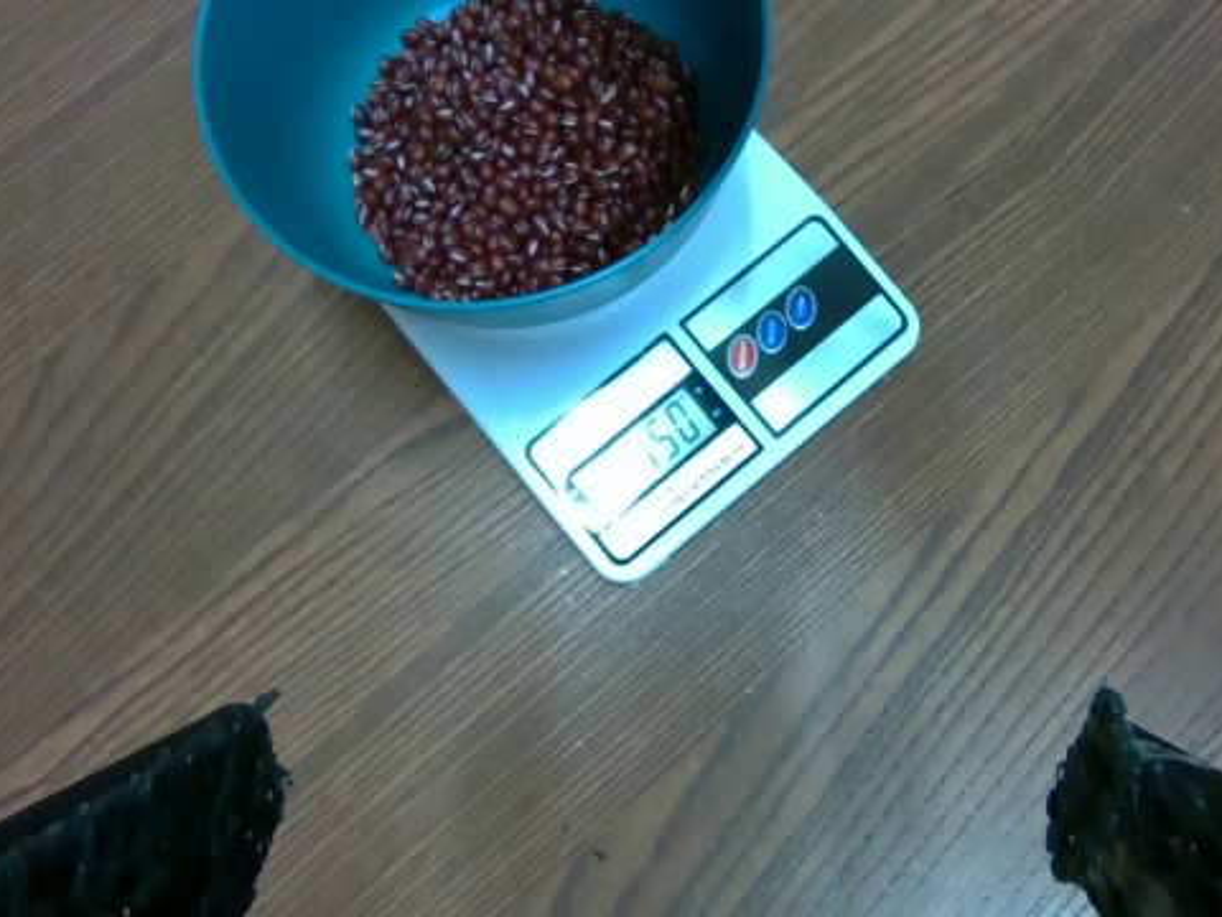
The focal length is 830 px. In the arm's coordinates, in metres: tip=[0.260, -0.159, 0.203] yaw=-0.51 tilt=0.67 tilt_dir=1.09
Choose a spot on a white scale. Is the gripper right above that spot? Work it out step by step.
White scale: pixel (647, 403)
Where the gripper would land: (690, 676)
Offset right in the image ≈ -0.016 m
Offset up in the image ≈ 0.096 m
Image right, in the arm's axes = (cos(yaw), sin(yaw)) = (cos(-0.51), sin(-0.51)) = (0.873, -0.488)
Image up, in the arm's axes = (-sin(yaw), cos(yaw)) = (0.488, 0.873)
Move = offset right × image right + offset up × image up = -0.016 × (0.873, -0.488) + 0.096 × (0.488, 0.873) = (0.033, 0.092) m
Goal = tip + move = (0.260, -0.159) + (0.033, 0.092) = (0.293, -0.067) m
Length of the move = √(0.033² + 0.092²) = 0.098 m
Lined up (within 0.02 m)? 0.098 ≥ 0.02, so no
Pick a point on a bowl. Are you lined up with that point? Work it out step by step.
Bowl: pixel (286, 52)
Where the gripper would land: (690, 676)
Offset right in the image ≈ -0.131 m
Offset up in the image ≈ 0.198 m
Image right, in the arm's axes = (cos(yaw), sin(yaw)) = (cos(-0.51), sin(-0.51)) = (0.873, -0.488)
Image up, in the arm's axes = (-sin(yaw), cos(yaw)) = (0.488, 0.873)
Move = offset right × image right + offset up × image up = -0.131 × (0.873, -0.488) + 0.198 × (0.488, 0.873) = (-0.018, 0.237) m
Goal = tip + move = (0.260, -0.159) + (-0.018, 0.237) = (0.242, 0.078) m
Length of the move = √((-0.018)² + 0.237²) = 0.238 m
Lined up (within 0.02 m)? 0.238 ≥ 0.02, so no
